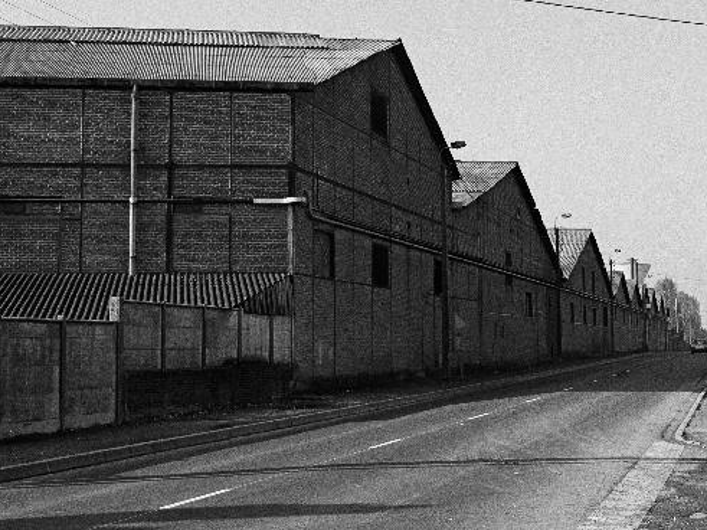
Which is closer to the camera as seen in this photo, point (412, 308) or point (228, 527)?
point (228, 527)

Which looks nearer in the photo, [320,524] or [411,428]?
[320,524]

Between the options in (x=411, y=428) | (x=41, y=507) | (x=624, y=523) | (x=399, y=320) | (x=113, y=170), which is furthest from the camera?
(x=399, y=320)

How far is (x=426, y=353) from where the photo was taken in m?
49.3

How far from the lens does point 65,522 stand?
37.8ft

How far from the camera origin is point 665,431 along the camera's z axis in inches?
886

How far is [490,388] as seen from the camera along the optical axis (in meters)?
41.9

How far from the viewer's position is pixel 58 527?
11.1 metres

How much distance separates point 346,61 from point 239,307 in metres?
13.2

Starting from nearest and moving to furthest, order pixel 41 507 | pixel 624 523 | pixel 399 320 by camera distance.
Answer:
pixel 624 523, pixel 41 507, pixel 399 320

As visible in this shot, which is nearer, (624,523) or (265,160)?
(624,523)

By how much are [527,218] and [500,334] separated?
42.9 ft

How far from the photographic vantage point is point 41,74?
36.6 m

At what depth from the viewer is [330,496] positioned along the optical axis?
43.1 feet

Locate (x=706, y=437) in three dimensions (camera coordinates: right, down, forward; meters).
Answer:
(6.70, 3.27, 20.89)

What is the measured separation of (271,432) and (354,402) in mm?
8251

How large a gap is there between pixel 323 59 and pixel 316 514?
32306 mm

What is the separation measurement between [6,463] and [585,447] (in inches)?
375

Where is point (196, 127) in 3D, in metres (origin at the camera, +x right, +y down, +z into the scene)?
(-5.13, -4.51, 36.73)

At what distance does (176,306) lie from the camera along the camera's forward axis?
28.1 meters

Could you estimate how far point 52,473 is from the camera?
16846 millimetres

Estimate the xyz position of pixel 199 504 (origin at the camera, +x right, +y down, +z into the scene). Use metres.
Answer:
(-1.72, 2.68, 12.59)

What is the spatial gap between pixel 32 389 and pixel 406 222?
1085 inches
